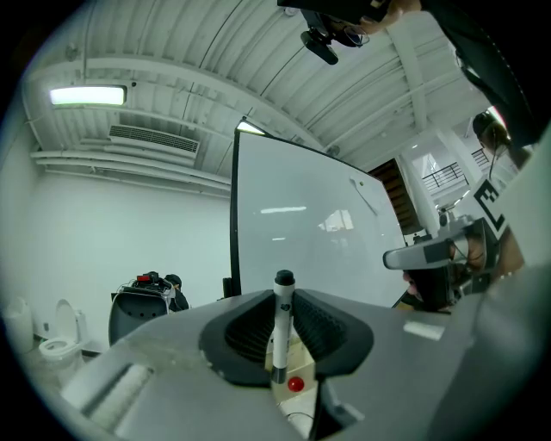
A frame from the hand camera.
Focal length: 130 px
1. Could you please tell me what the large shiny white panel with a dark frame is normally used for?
It is normally used for writing and drawing on with erasable pens.
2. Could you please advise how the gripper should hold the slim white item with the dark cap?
Gently, around its middle, kept upright
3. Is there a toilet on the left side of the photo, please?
Yes, there is.
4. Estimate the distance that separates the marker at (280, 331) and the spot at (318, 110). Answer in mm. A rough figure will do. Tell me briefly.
About 1936 mm.
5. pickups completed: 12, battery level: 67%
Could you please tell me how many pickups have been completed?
12 pickups
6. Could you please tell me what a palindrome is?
A palindrome is a word or phrase that reads the same forwards and backwards.
